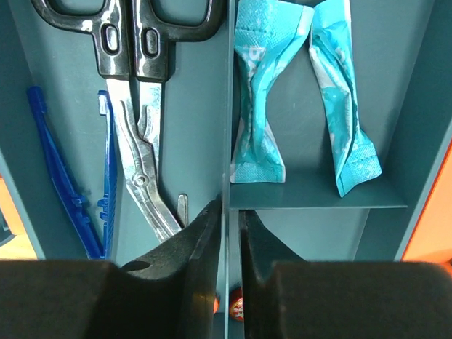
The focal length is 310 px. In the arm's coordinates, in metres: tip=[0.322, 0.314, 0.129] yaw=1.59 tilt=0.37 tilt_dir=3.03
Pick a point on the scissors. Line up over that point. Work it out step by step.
Scissors: pixel (136, 153)
Where the gripper would land: (229, 206)
Offset right in the picture ≈ -0.038 m
Offset up in the picture ≈ 0.031 m
Picture right, in the arm's axes = (cos(yaw), sin(yaw)) = (cos(1.59), sin(1.59)) = (-0.019, 1.000)
Picture up, in the arm's axes = (-sin(yaw), cos(yaw)) = (-1.000, -0.019)
Move = offset right · picture right + offset up · picture up = -0.038 · (-0.019, 1.000) + 0.031 · (-1.000, -0.019) = (-0.030, -0.039) m
Target = tip + move = (0.322, 0.314) + (-0.030, -0.039) = (0.292, 0.275) m
Distance to move = √((-0.030)² + (-0.039)²) = 0.049 m
Lined up to begin with (within 0.02 m)? 0.049 ≥ 0.02, so no
